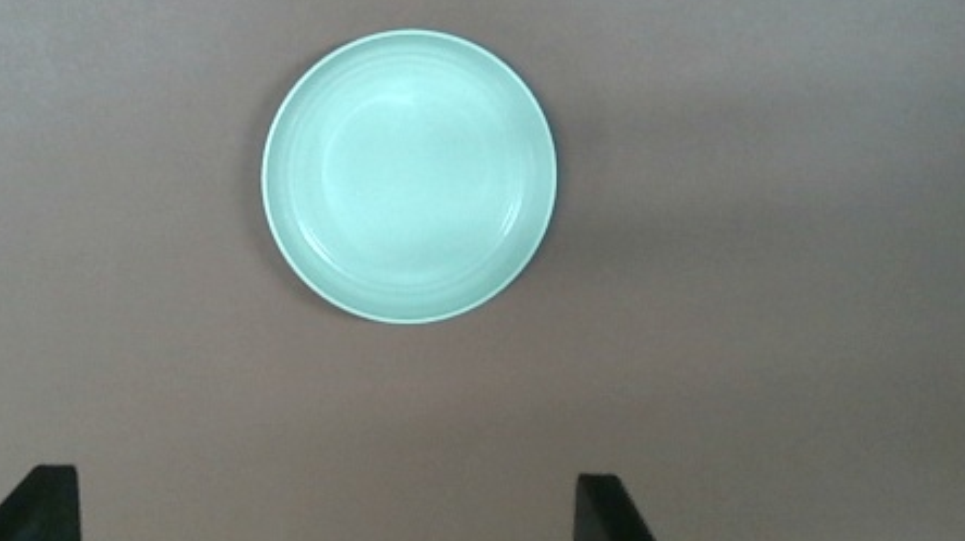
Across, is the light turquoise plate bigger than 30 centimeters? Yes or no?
No.
